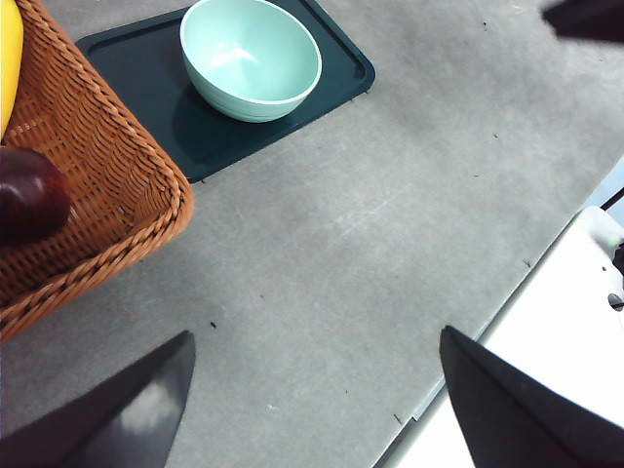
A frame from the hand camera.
claw alignment to the dark tray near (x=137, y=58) (millimetres; positive means right and up) = (-164, 80)
the banana/the basket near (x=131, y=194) closer to jaws = basket
depth to the dark tray (millimetres) = 401
